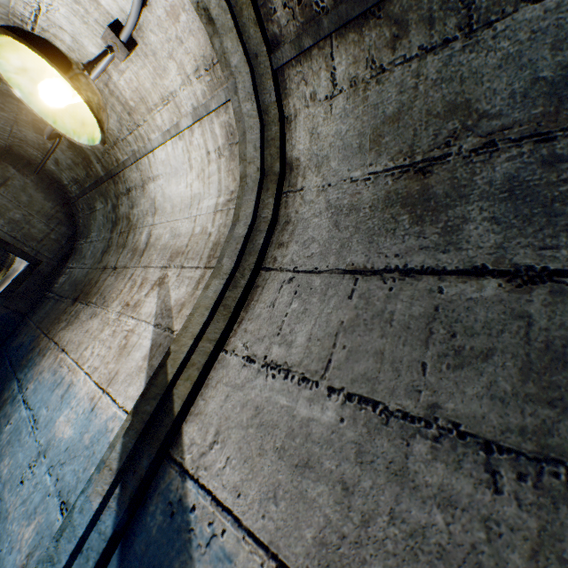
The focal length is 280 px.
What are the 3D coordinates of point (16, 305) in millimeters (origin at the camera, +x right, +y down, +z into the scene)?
(-3025, 246, 3211)

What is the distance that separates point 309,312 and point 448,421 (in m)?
0.43

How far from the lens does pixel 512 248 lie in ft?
1.97

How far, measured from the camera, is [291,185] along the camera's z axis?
114 centimetres

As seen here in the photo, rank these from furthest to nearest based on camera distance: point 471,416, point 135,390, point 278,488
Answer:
point 135,390, point 278,488, point 471,416

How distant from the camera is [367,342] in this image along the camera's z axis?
2.27 feet

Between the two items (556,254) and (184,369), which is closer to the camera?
(556,254)

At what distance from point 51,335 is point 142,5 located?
7.46 feet

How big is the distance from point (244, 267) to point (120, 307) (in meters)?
1.09

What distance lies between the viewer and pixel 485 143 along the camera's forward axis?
0.70m

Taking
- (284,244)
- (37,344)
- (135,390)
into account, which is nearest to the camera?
(284,244)

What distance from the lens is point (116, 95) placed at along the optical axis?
69.6 inches

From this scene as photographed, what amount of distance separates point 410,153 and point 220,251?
2.86 ft

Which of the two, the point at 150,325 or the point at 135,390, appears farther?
the point at 150,325

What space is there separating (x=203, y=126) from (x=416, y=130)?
1.12m

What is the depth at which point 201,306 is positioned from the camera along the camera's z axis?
1.09 meters

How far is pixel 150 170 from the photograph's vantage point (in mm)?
2004

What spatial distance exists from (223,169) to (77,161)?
2.17 m

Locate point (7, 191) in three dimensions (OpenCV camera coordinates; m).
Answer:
(-3.04, -1.02, 3.12)

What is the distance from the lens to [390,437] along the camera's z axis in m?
0.55

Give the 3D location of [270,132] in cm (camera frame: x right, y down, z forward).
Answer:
(-6, -63, 117)

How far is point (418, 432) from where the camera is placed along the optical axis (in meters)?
0.53
